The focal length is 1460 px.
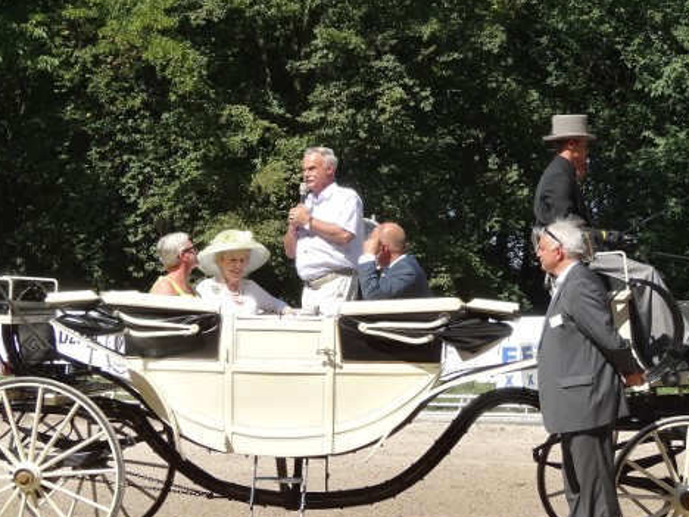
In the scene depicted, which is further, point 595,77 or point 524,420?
point 595,77

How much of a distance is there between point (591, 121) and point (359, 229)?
23.2m

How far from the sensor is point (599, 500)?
7105mm

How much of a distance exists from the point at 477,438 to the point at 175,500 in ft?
19.1

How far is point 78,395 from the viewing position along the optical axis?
24.8 feet

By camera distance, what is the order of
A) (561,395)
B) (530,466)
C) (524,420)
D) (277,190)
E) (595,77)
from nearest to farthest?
(561,395)
(530,466)
(524,420)
(277,190)
(595,77)

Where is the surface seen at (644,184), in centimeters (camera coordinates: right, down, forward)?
(630, -155, 3052)

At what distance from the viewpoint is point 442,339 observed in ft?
24.9

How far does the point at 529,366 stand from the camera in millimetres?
7651

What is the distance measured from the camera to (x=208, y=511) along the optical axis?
9911mm

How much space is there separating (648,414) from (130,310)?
2817 millimetres

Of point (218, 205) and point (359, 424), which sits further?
point (218, 205)

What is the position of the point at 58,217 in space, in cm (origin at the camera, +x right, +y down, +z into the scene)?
(-587, -84, 2994)

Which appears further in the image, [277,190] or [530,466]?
[277,190]

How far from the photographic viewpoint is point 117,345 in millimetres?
15175

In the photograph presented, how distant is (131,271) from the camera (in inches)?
1134

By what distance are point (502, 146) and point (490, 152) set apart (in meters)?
0.28

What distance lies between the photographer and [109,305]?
7.77m

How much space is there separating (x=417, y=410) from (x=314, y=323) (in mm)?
699

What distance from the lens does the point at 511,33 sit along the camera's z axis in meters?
31.8

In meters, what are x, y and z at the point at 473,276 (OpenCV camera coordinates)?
(2.49, 0.34, 28.17)

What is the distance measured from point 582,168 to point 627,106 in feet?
76.8

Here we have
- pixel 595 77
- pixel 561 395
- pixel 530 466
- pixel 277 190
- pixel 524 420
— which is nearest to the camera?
pixel 561 395
